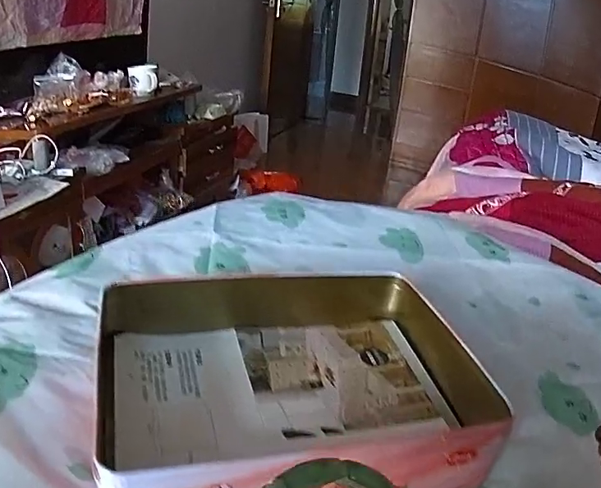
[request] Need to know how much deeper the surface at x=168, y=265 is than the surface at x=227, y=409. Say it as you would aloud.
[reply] One hundred thirty millimetres.
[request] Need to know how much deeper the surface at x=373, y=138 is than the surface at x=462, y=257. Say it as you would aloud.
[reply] Three thousand six hundred twenty-nine millimetres.
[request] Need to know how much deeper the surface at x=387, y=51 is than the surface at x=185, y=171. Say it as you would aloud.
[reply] Two thousand six hundred sixteen millimetres.
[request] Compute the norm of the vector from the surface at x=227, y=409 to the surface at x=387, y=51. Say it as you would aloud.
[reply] Four thousand six hundred fifty millimetres.
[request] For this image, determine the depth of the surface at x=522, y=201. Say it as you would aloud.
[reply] Eight hundred sixty-two millimetres.
